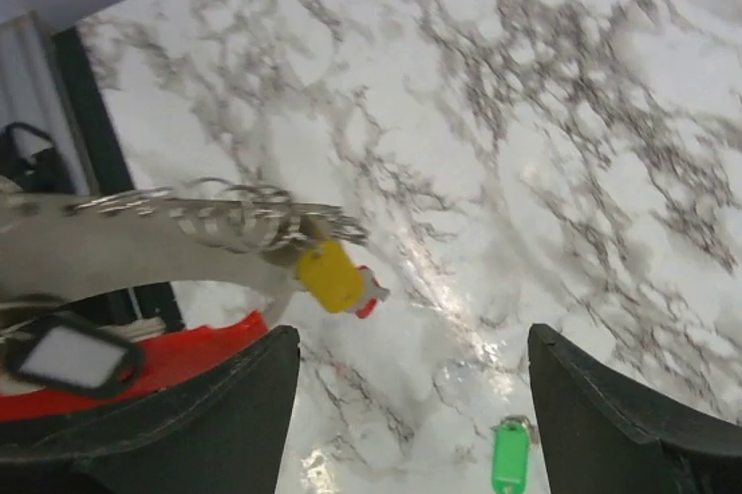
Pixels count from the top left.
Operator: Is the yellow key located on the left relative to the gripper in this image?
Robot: yes
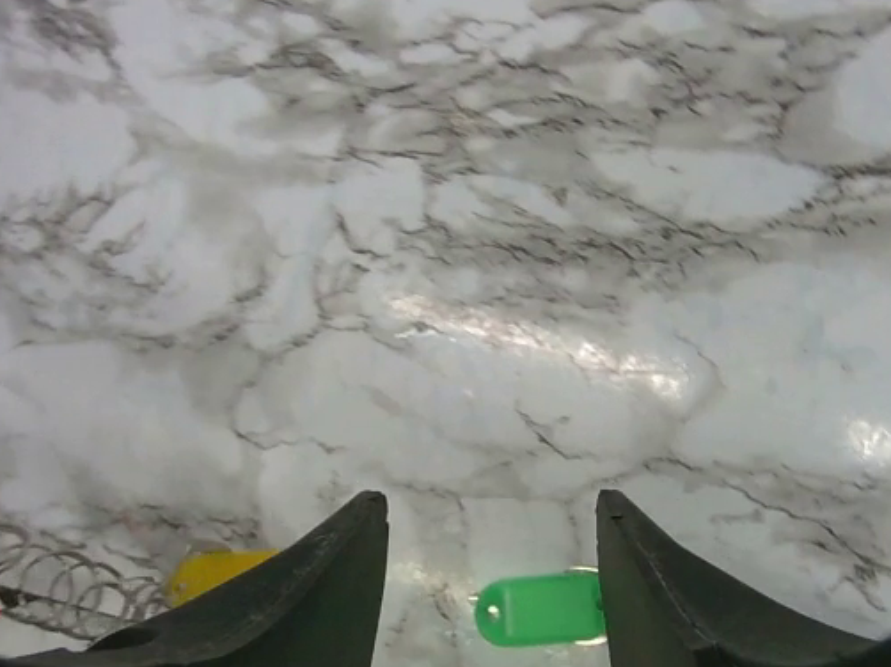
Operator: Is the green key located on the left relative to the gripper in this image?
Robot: no
